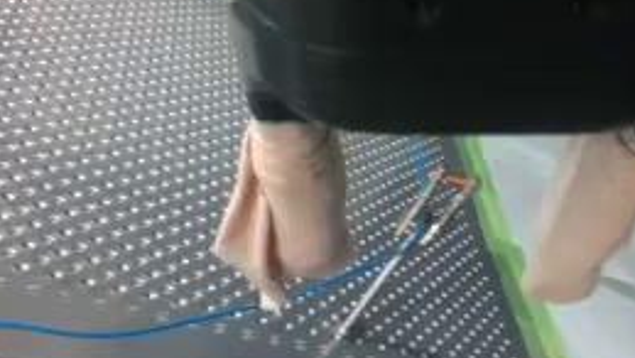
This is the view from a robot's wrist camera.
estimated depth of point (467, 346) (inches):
24.8
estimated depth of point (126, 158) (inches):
24.3
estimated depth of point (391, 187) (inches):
30.3
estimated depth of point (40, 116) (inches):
24.0
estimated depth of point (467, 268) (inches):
28.4
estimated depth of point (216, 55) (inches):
32.0
